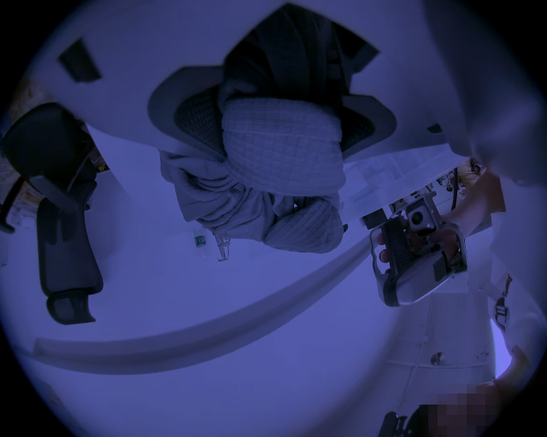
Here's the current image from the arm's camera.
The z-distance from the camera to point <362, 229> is 1803 mm.
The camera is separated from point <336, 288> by 957 mm.
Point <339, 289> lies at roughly 970 mm from the camera.
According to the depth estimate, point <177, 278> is 636 mm from the camera.
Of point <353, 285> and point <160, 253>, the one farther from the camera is point <353, 285>.
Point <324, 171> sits 69 mm from the camera.
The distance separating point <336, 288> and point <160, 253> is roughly 1317 mm.
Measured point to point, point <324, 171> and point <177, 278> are 929 mm apart.
